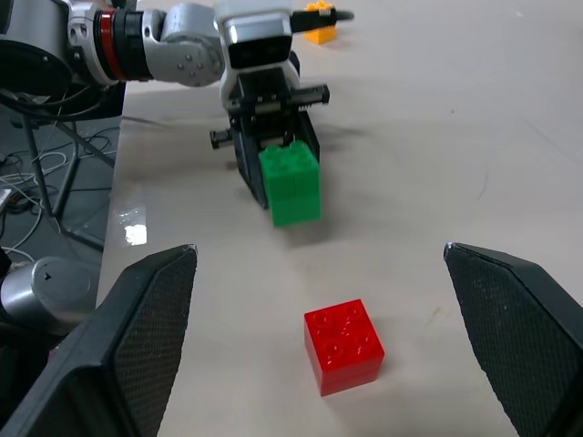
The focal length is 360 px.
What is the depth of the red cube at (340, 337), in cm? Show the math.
Physical size: about 4.2 cm
Endpoints: (331, 306), (356, 386)
Size in the image = sqrt((356 - 331)^2 + (386 - 306)^2) = 84 px
Depth = focal length * physical size / size in the image = 360 * 4.2 / 84 = 18.0 cm
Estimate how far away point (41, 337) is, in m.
0.367
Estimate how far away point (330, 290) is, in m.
0.227
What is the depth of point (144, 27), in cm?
28.5
